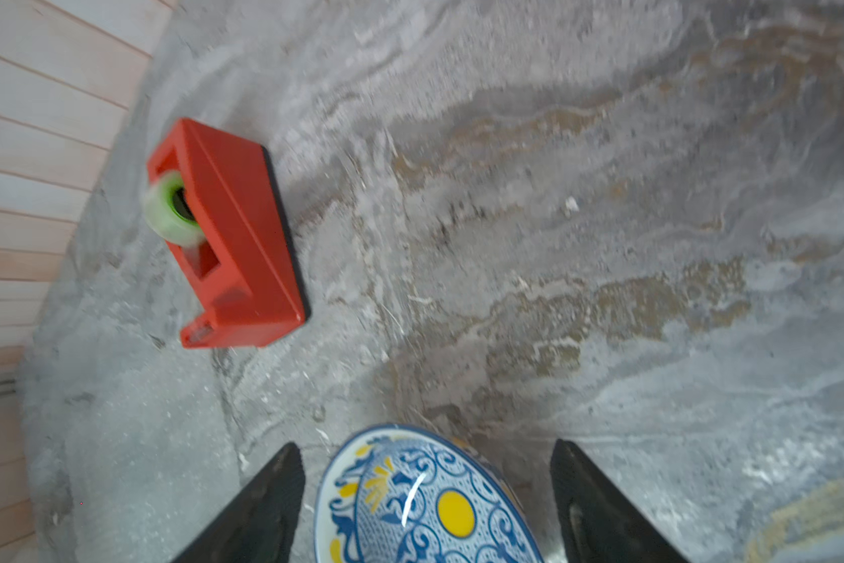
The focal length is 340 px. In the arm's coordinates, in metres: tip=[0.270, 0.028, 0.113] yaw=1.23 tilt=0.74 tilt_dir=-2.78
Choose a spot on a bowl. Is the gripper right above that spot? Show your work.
Bowl: pixel (428, 509)
Spot straight below the gripper: (532, 384)
Error right in the image ≈ -0.059 m
Error up in the image ≈ -0.072 m
Image right, in the arm's axes = (cos(yaw), sin(yaw)) = (cos(1.23), sin(1.23)) = (0.334, 0.942)
Image up, in the arm's axes = (-sin(yaw), cos(yaw)) = (-0.942, 0.334)
Move = error right · image right + error up · image up = -0.059 · (0.334, 0.942) + (-0.072) · (-0.942, 0.334) = (0.048, -0.080) m
Goal = tip + move = (0.270, 0.028) + (0.048, -0.080) = (0.318, -0.052) m
Length of the move = √(0.048² + (-0.080)²) = 0.093 m
Lined up (within 0.02 m)? 0.093 ≥ 0.02, so no
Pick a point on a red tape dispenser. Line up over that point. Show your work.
Red tape dispenser: pixel (229, 232)
Spot straight below the gripper: (532, 384)
Error right in the image ≈ -0.195 m
Error up in the image ≈ 0.085 m
Image right, in the arm's axes = (cos(yaw), sin(yaw)) = (cos(1.23), sin(1.23)) = (0.334, 0.942)
Image up, in the arm's axes = (-sin(yaw), cos(yaw)) = (-0.942, 0.334)
Move = error right · image right + error up · image up = -0.195 · (0.334, 0.942) + 0.085 · (-0.942, 0.334) = (-0.145, -0.155) m
Goal = tip + move = (0.270, 0.028) + (-0.145, -0.155) = (0.125, -0.127) m
Length of the move = √((-0.145)² + (-0.155)²) = 0.212 m
Lined up already (within 0.02 m)? 0.212 ≥ 0.02, so no
